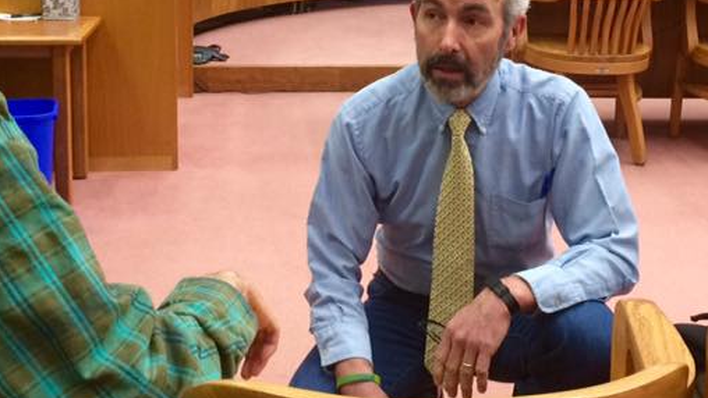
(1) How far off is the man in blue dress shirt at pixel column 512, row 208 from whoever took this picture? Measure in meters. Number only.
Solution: 2.30
